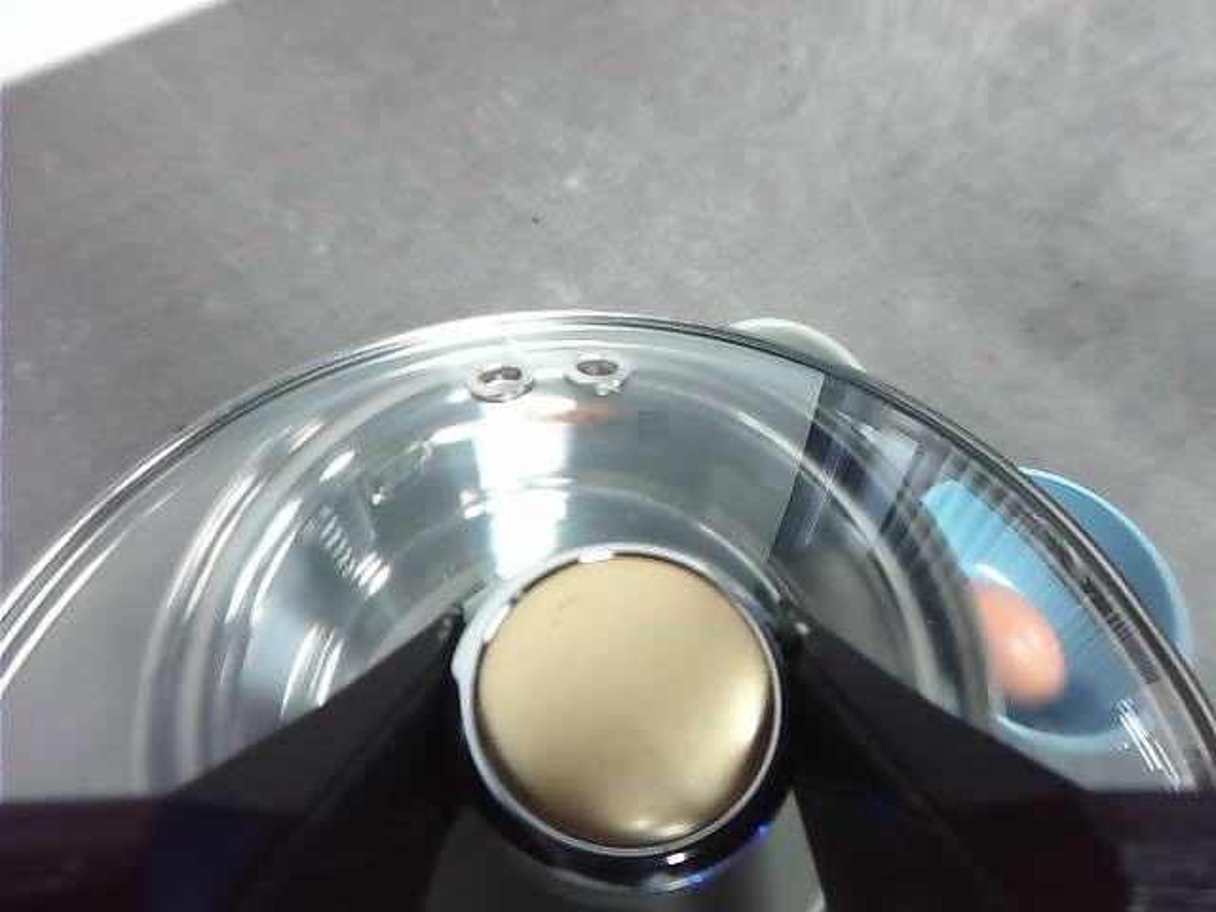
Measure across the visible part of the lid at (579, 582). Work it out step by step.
True span ≈ 20.1 cm
Endpoints: (60, 542), (1149, 626)
Span in the image = √((1149 − 60)² + (626 − 542)²) = 1092 px
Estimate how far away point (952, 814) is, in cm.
7.4
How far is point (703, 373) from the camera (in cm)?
19.6
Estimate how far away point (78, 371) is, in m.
0.441
